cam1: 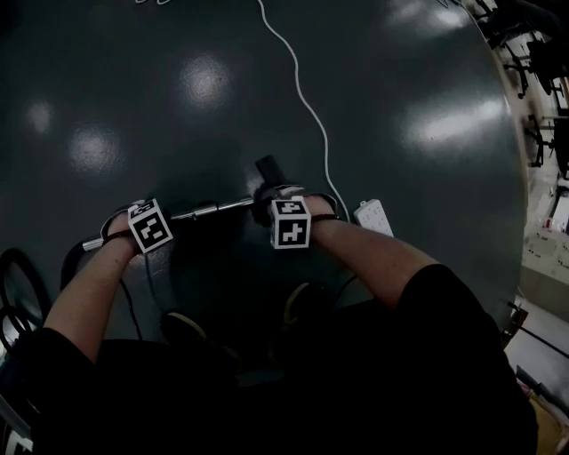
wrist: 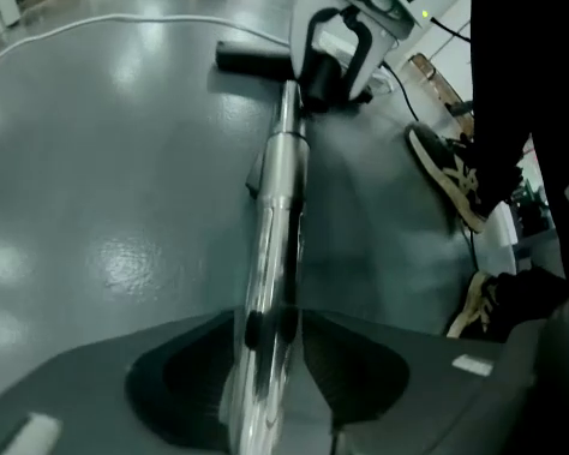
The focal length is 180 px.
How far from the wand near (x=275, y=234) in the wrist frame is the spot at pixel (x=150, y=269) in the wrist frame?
About 3.5 inches.
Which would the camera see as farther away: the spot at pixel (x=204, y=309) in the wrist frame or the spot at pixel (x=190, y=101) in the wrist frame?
The spot at pixel (x=190, y=101) in the wrist frame.
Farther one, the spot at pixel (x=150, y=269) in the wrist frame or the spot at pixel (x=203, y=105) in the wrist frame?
The spot at pixel (x=203, y=105) in the wrist frame.
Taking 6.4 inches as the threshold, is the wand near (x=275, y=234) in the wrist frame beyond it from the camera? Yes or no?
No.
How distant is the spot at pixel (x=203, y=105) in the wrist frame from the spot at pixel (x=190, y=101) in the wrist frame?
About 0.6 inches.
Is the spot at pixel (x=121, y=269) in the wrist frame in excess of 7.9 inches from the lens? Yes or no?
No.
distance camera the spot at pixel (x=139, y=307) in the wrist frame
About 3.7 inches.
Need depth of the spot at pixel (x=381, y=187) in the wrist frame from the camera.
About 9.3 inches.
